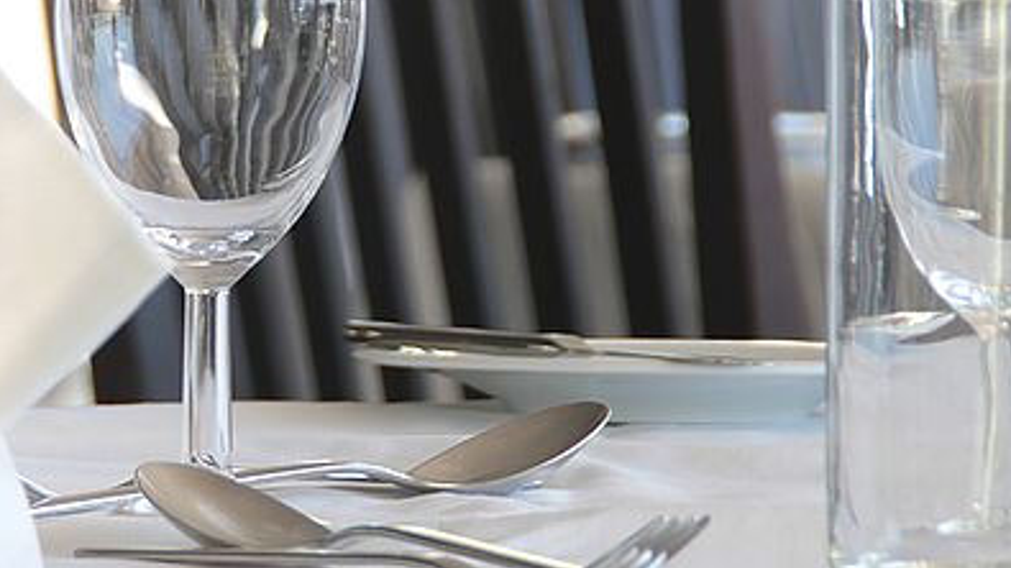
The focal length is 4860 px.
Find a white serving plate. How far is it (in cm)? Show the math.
Location: (641, 377)
Endpoints: (354, 356), (825, 387)
Span in pixels = √((825 - 354)² + (387 - 356)²) = 472 px
Real span ≈ 13.0 cm
Depth = focal length × real span / span in pixels = 4860 × 13.0 / 472 = 133.9 cm
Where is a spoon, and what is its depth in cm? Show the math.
Location: (426, 477)
Endpoints: (31, 512), (605, 426)
Span in pixels = √((605 - 31)² + (512 - 426)²) = 580 px
Real span ≈ 14.8 cm
Depth = focal length × real span / span in pixels = 4860 × 14.8 / 580 = 124.0 cm
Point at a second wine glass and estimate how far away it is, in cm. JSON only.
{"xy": [208, 78], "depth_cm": 115.4}
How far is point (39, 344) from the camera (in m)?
1.00
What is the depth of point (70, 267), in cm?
99.6
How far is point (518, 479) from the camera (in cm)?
123.0
